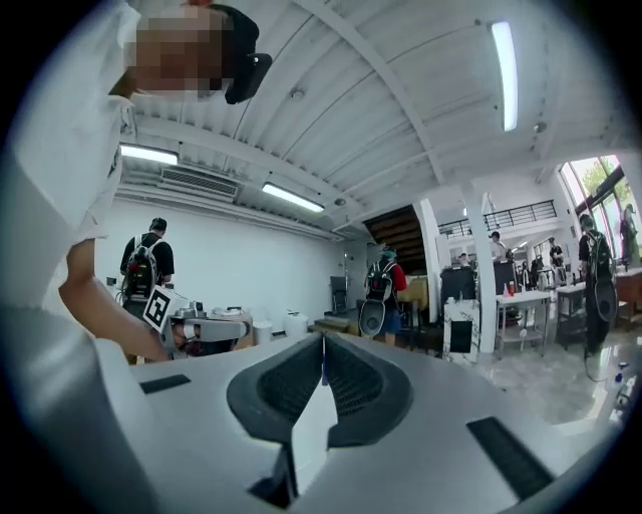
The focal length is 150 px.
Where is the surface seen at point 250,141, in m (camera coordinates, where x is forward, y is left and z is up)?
(1.564, 0.953, 1.498)

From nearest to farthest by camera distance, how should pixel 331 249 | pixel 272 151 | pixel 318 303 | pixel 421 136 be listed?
pixel 421 136
pixel 272 151
pixel 318 303
pixel 331 249

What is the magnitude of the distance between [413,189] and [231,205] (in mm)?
3384

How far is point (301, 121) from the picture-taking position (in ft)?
4.58

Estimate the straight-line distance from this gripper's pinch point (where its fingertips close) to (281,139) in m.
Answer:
2.23

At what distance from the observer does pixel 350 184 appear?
2591 mm

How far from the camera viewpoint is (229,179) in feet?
6.34

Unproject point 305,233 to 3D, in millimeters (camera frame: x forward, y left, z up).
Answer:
(3986, 494, 626)

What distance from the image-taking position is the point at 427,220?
2833 mm

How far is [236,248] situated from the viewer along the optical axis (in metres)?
2.88

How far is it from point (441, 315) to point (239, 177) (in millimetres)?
4291

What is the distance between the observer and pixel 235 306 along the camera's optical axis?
267.7cm

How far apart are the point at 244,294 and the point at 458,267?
13.224 ft

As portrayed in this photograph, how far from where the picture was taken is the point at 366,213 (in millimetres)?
3186

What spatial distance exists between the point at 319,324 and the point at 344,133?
391.9cm

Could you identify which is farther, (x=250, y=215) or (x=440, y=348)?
(x=250, y=215)

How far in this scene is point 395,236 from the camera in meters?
3.75

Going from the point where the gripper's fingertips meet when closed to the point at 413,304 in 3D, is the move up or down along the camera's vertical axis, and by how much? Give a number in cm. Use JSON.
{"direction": "down", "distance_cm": 64.0}

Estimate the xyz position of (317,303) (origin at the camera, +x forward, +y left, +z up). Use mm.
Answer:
(4070, 180, -1291)

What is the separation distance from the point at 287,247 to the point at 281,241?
21.4cm

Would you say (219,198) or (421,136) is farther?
(219,198)

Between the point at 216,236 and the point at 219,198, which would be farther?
the point at 216,236

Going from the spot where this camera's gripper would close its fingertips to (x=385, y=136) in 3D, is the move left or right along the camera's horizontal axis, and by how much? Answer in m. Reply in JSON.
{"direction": "right", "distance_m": 0.795}

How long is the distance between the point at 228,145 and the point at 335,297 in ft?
13.85

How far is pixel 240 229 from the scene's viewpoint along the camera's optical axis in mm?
2976

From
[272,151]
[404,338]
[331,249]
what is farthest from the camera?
[331,249]

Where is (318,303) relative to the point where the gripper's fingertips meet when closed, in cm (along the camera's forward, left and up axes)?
(399.2, 14.6, -124.7)
